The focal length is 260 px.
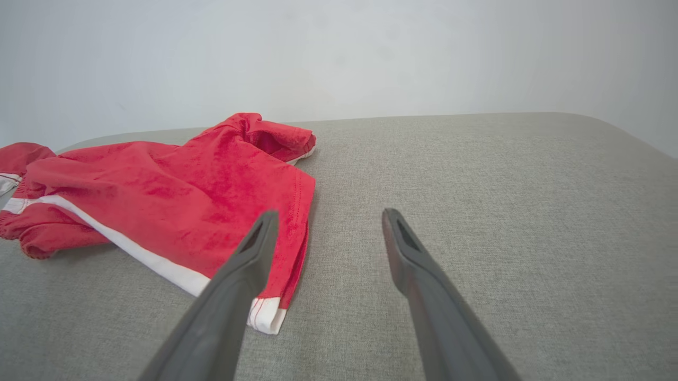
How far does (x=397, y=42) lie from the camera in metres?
0.541

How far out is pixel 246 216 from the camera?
22.7cm

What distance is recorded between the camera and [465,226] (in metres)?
0.214

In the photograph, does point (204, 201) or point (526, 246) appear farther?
point (204, 201)

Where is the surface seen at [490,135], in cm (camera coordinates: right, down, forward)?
(19.9, -10.2, 34.4)

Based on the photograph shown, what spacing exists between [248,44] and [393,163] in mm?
505

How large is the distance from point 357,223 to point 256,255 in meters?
0.147

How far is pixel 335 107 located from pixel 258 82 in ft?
0.632

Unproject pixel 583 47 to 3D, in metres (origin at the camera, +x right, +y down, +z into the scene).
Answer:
(0.495, -0.335, 0.502)

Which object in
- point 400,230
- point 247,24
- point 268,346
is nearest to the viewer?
point 400,230

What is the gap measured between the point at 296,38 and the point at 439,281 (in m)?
0.640

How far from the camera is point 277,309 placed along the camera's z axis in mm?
174

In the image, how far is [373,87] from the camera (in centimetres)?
59.5

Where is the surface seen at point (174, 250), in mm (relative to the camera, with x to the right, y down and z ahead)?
(-128, 29, 196)

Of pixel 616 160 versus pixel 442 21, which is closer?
pixel 616 160

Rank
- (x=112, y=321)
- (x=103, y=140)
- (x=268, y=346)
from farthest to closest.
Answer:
(x=103, y=140) > (x=112, y=321) > (x=268, y=346)

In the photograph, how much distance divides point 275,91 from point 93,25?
464 mm

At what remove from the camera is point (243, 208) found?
9.21 inches

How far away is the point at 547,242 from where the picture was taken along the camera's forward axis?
0.196 metres

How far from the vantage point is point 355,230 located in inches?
8.65

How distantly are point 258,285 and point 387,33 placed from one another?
610 mm

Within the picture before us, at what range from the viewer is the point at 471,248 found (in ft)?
0.647

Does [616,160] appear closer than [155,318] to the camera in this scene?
No
